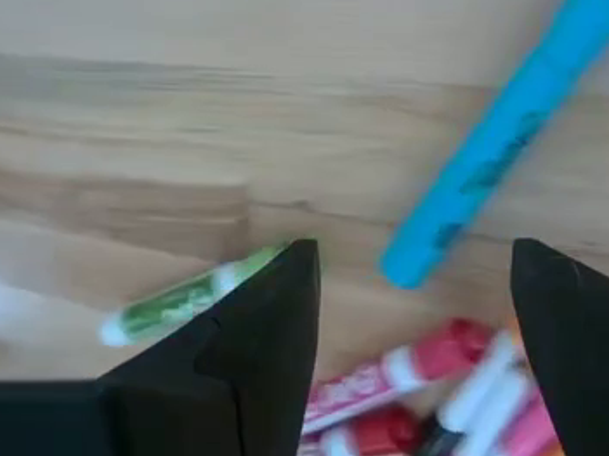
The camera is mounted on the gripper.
What's the approach-axis offset to the light-blue plastic marker @ (595, 9) from the fingertips?
Approx. 5.5 centimetres.
does the tool need to go right to center on the light-blue plastic marker @ (595, 9)
Answer yes or no.
Yes.
